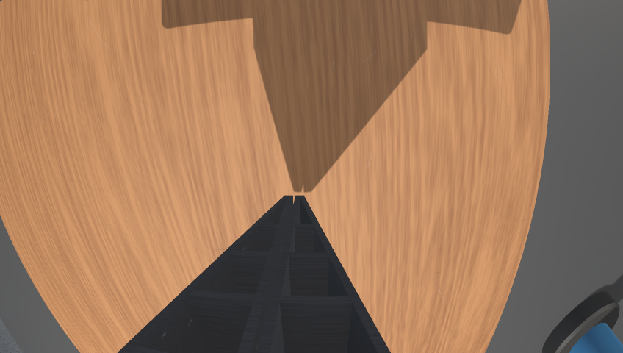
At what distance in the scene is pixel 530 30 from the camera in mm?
108

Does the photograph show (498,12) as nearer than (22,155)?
Yes

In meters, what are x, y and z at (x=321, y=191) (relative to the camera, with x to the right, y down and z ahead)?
(0.005, 0.007, 0.141)

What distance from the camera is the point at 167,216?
14.8 cm

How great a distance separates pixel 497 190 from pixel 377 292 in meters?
0.087

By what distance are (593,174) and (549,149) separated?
0.169 ft

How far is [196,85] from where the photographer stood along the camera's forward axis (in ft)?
0.405

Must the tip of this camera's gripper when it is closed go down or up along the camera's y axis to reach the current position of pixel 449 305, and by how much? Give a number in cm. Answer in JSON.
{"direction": "down", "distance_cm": 6.7}

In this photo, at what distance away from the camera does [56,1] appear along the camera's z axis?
10.4 cm

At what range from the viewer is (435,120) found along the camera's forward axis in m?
0.127

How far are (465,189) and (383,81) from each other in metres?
0.068

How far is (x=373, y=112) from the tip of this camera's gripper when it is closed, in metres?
0.054

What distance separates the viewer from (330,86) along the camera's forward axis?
123mm

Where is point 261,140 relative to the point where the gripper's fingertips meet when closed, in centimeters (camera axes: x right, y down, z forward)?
(-1.5, -3.1, 0.8)

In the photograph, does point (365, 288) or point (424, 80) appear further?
point (365, 288)

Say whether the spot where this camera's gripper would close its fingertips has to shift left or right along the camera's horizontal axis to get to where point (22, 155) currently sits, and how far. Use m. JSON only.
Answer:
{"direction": "left", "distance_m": 0.184}

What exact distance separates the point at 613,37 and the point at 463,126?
0.126m

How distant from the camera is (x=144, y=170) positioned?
139mm

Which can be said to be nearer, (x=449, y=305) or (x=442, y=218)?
(x=442, y=218)

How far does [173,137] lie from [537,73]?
0.589 ft

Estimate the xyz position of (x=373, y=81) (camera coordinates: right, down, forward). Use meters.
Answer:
(0.026, -0.040, 0.122)

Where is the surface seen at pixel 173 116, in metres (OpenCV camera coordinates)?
(-0.063, -0.028, 0.129)

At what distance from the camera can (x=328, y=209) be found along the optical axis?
14.4 centimetres

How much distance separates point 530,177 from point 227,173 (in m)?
0.158

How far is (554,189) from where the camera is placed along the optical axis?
5.44 inches
